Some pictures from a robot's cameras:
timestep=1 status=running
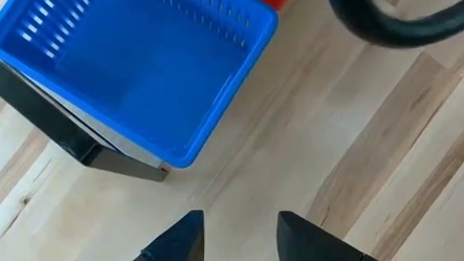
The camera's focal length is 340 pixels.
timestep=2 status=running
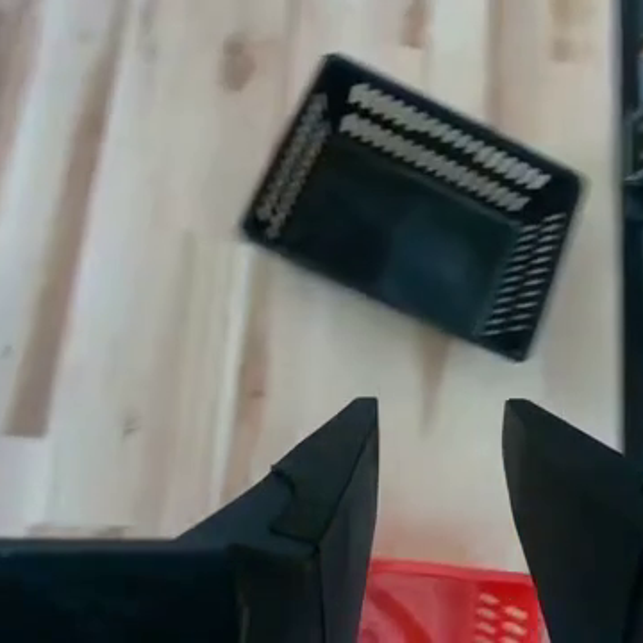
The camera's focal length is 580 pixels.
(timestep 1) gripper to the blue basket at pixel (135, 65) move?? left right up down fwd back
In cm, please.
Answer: 7.5 centimetres left, 4.1 centimetres up, 18.5 centimetres forward
